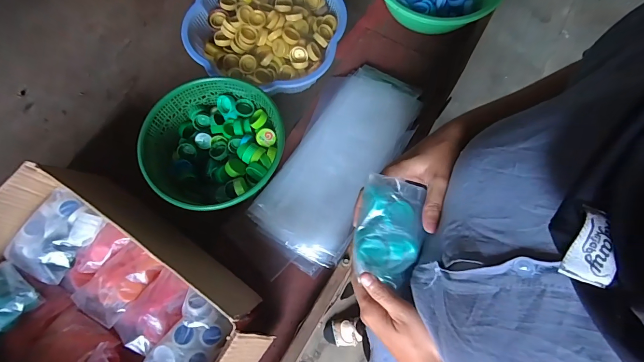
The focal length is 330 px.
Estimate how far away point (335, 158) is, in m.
0.544
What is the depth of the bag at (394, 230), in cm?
32.8
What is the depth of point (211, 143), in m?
0.476
